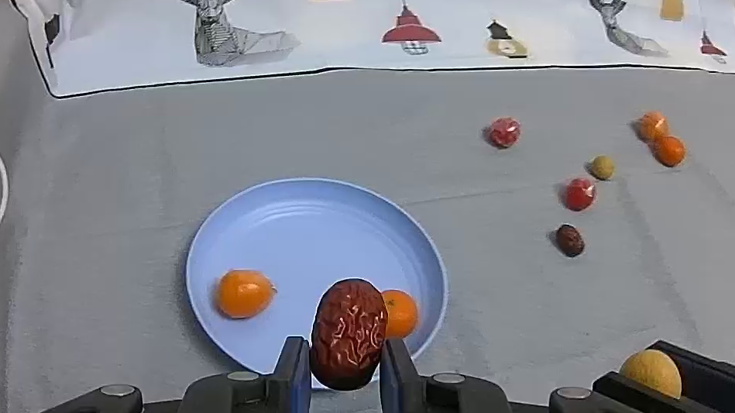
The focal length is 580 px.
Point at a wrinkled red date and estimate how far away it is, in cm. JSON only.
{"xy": [350, 344], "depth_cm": 14.6}
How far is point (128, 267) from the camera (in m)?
0.439
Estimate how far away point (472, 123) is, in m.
0.632
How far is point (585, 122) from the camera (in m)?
0.665
